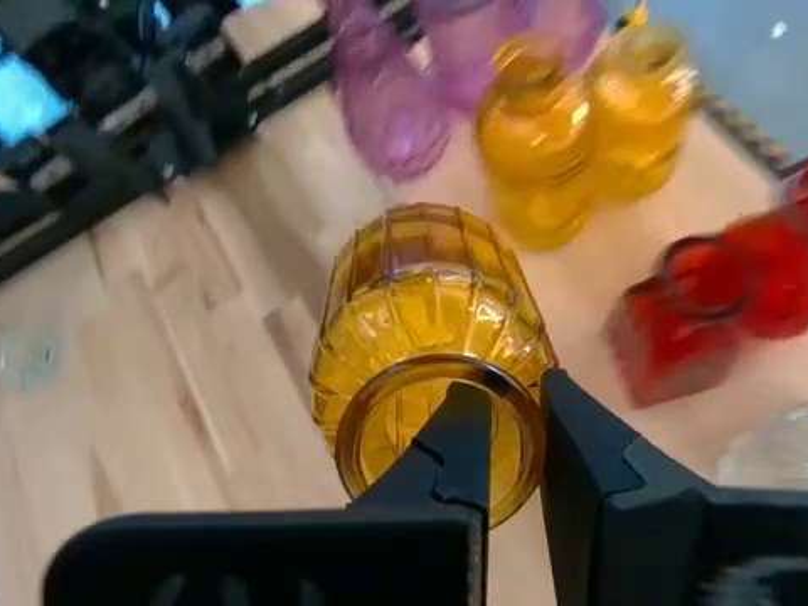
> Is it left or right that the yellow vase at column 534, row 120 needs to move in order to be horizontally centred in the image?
Left.
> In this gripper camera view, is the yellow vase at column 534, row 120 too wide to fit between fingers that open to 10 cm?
Nope.
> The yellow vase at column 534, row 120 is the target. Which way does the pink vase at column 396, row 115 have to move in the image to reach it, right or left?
Right.
